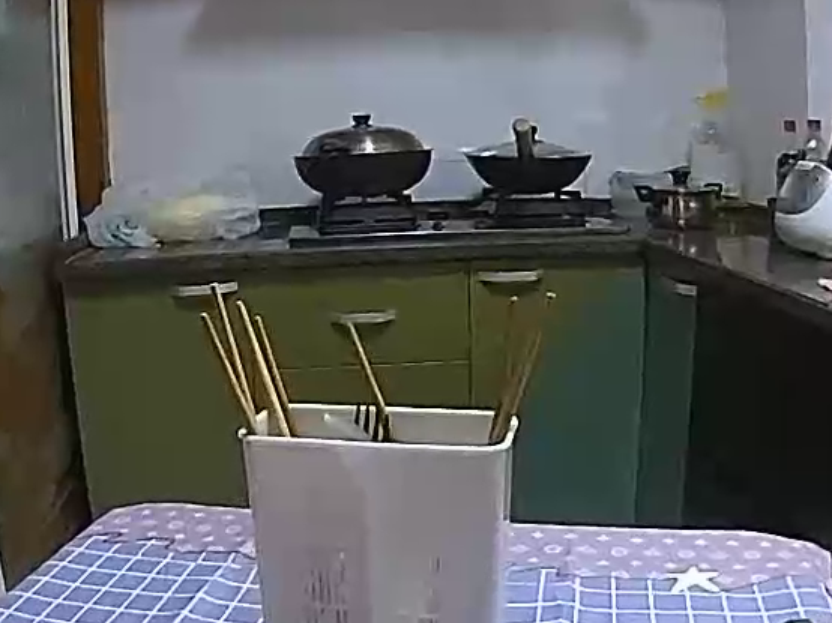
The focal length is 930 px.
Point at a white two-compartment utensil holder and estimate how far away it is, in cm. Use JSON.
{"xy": [373, 542], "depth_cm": 48.9}
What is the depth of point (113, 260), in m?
1.907
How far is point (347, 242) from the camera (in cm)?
196.0
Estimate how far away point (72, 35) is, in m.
2.052
